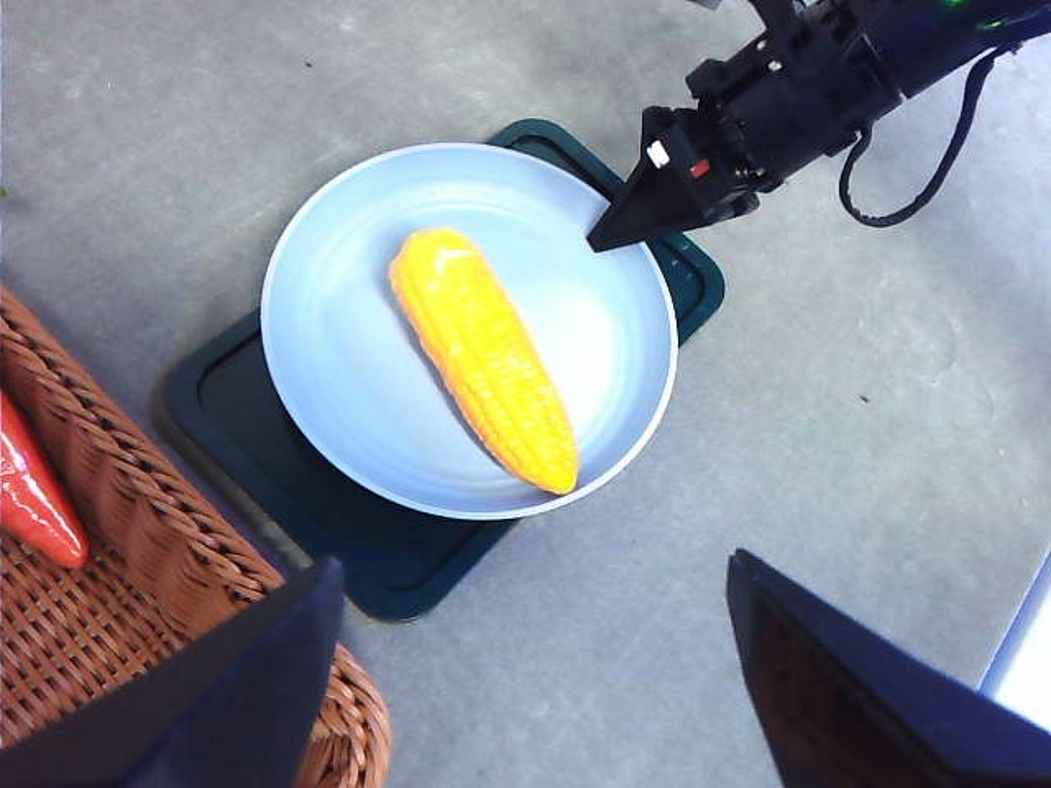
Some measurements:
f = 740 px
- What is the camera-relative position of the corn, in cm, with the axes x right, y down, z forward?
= -4.0, -4.3, 36.7
